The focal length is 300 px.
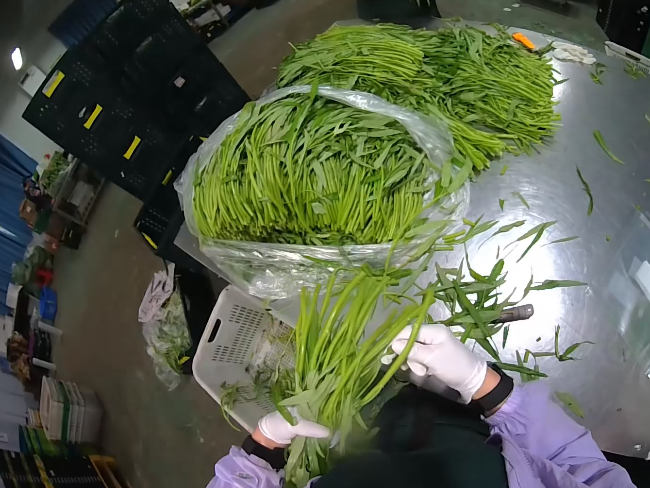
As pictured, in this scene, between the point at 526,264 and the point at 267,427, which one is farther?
the point at 526,264

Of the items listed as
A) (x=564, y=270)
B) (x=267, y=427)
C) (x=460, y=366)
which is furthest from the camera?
(x=564, y=270)

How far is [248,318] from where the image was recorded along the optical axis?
1227 mm

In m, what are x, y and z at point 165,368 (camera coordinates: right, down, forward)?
(-0.969, 0.713, 1.477)

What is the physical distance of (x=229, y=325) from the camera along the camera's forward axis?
1.170m

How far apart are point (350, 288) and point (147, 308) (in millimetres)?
1819

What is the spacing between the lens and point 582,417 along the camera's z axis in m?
0.334

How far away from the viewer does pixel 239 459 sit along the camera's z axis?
330 millimetres

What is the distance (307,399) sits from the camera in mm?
329

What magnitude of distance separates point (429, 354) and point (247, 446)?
292mm

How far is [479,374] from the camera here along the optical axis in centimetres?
29.1

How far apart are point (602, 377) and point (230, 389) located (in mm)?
1142

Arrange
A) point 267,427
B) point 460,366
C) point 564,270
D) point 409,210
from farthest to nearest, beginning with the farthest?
point 409,210
point 564,270
point 267,427
point 460,366

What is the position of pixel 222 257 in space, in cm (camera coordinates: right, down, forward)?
(-26.8, 3.3, 75.0)

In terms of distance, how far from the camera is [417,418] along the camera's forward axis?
45.0cm

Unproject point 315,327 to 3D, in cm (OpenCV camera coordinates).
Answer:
(-1.4, 11.0, 38.4)

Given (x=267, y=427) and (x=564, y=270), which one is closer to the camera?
(x=267, y=427)

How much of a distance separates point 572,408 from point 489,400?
29.7 cm

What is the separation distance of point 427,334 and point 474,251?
0.325 m

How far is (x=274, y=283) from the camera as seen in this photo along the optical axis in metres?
0.708

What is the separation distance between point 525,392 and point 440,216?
426mm

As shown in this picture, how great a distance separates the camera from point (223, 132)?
67.0cm
